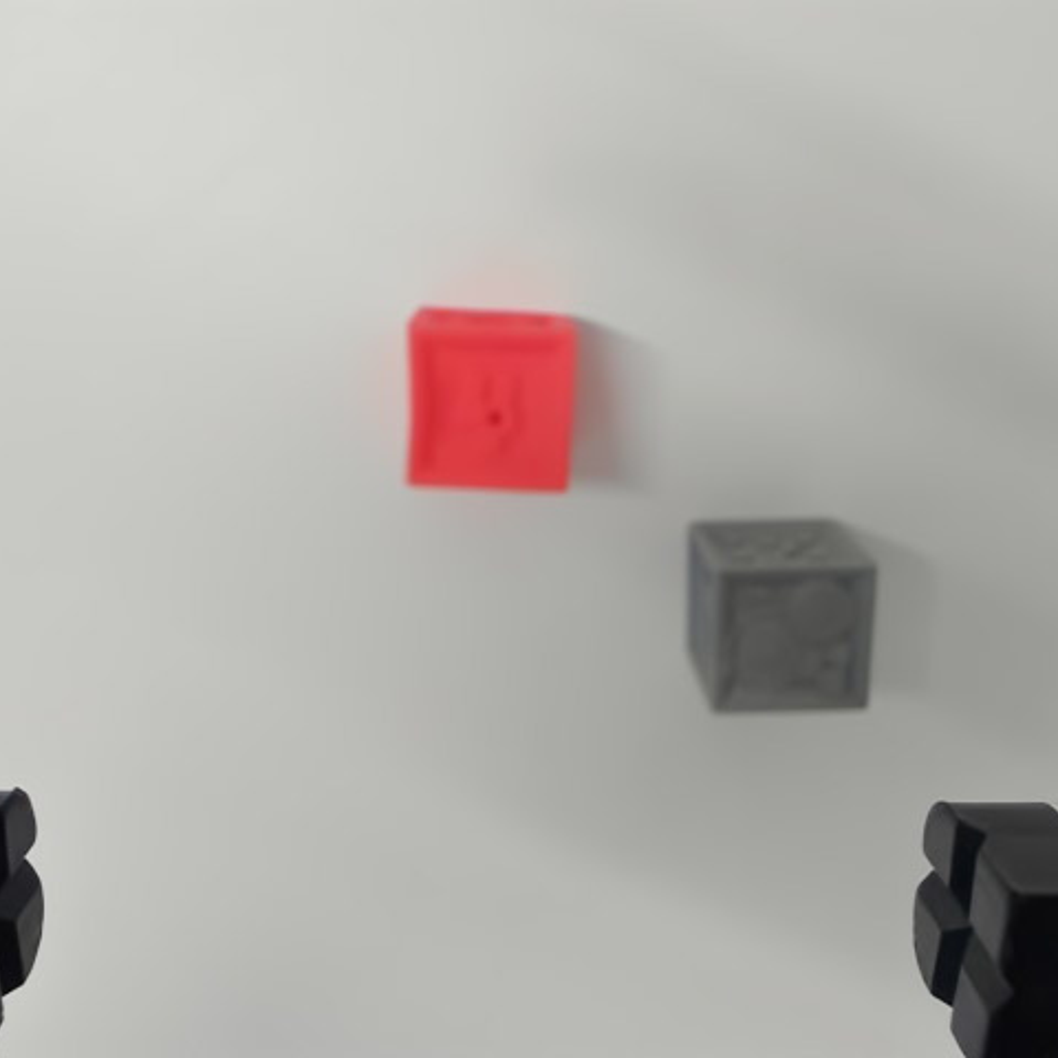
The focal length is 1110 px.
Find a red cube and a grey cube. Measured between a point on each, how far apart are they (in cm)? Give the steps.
Red cube: at (492, 373), depth ≈ 35.9 cm
Grey cube: at (781, 589), depth ≈ 37.5 cm
Gap in the image plane ≈ 12.0 cm
Depth gap = 37.5 − 35.9 = 1.6 cm
Straight-line distance = √(gap in the image plane² + depth gap²) = √(12.0² + 1.6²) = 12.1 cm
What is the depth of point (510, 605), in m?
0.431
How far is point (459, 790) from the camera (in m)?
0.453
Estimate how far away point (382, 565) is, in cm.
42.7
